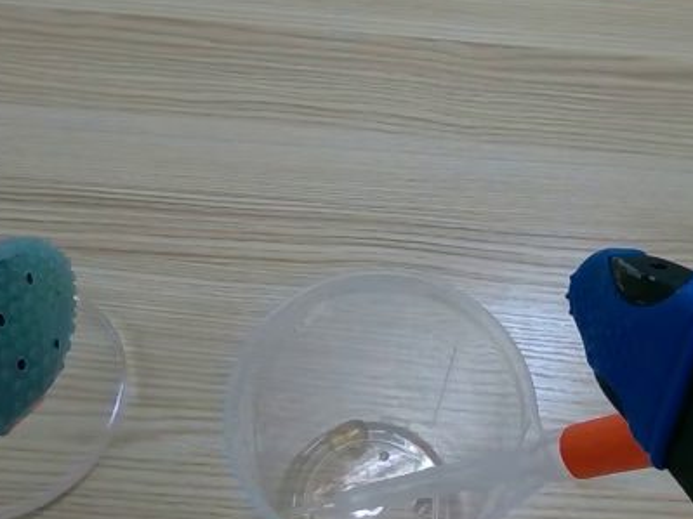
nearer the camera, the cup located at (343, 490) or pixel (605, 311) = pixel (605, 311)
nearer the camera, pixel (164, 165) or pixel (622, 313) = pixel (622, 313)
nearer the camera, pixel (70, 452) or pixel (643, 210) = pixel (70, 452)
